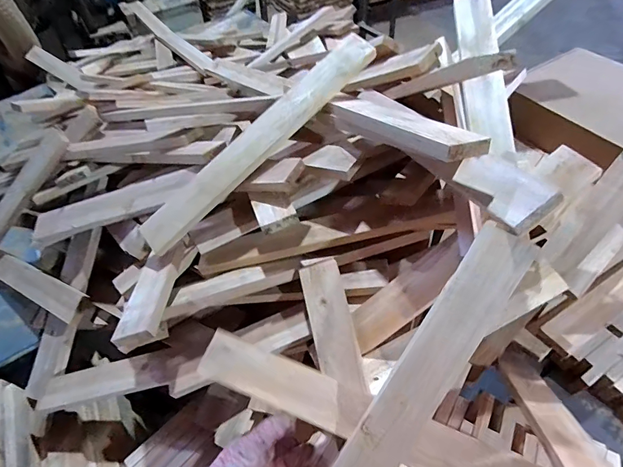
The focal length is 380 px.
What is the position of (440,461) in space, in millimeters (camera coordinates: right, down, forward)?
(149, 263, 439)

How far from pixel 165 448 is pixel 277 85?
75.6 centimetres

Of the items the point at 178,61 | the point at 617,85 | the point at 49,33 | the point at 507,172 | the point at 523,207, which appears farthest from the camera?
the point at 49,33

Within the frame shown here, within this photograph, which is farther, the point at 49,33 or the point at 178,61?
the point at 49,33

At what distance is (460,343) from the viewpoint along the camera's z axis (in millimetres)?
415

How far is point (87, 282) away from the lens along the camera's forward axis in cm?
80.1

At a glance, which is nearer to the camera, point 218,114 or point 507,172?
point 507,172

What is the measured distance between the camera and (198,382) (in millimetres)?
583

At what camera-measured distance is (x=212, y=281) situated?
62.3 cm

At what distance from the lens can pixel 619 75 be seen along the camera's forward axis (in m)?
0.77

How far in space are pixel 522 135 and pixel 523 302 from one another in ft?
1.24

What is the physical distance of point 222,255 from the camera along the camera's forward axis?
0.66 metres

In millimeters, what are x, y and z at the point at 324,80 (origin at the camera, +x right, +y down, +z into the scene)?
(21, -253, 630)

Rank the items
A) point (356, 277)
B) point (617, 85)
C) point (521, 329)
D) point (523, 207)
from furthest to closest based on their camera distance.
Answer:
point (617, 85), point (521, 329), point (356, 277), point (523, 207)

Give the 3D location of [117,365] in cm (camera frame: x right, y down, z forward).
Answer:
(-35.1, 23.9, 68.7)

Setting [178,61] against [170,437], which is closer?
[170,437]

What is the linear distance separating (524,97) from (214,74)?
87.6 centimetres

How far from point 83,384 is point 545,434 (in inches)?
28.93

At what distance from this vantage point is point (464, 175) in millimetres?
482

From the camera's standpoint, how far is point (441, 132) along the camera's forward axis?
1.445 feet

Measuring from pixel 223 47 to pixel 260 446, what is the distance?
4.461 feet

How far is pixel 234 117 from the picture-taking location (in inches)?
29.66

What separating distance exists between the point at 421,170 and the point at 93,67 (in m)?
1.44
